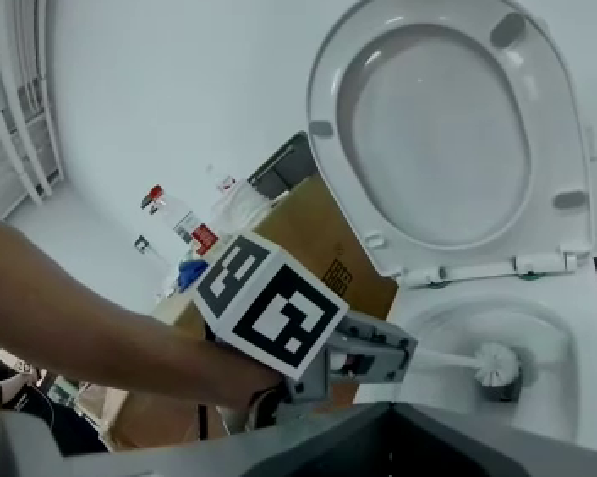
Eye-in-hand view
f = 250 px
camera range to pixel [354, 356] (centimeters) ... 20
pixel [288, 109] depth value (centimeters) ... 74
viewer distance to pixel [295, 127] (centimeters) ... 77
